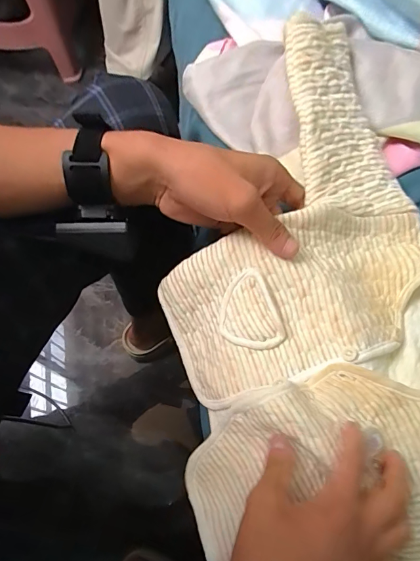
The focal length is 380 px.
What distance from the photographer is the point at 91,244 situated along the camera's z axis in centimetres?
35.8

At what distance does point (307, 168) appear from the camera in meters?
0.361

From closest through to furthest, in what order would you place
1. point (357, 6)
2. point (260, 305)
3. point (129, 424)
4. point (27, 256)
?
point (260, 305), point (27, 256), point (357, 6), point (129, 424)

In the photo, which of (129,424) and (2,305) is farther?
(129,424)

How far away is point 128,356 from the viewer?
2.752 feet

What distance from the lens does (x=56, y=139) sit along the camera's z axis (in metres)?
0.345

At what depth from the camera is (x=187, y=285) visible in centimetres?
35.7

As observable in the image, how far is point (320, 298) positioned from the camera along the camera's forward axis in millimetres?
328

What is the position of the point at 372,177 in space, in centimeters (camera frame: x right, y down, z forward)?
(14.5, -8.0, 38.4)

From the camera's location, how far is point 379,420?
0.954ft

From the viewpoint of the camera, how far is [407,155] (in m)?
0.435

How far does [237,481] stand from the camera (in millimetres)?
274

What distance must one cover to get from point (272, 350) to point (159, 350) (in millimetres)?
505

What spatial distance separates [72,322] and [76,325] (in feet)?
0.039

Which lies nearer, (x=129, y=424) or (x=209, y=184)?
(x=209, y=184)

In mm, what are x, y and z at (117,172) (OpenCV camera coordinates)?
(-74, -74, 330)

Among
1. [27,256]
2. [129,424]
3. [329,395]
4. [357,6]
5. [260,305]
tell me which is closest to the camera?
[329,395]

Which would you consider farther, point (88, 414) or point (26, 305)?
point (88, 414)

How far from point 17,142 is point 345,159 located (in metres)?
0.277

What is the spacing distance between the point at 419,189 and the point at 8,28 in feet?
3.442

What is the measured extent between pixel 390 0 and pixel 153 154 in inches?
11.70

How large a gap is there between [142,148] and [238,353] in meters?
0.175

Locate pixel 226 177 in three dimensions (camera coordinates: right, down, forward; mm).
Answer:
(11, -66, 310)
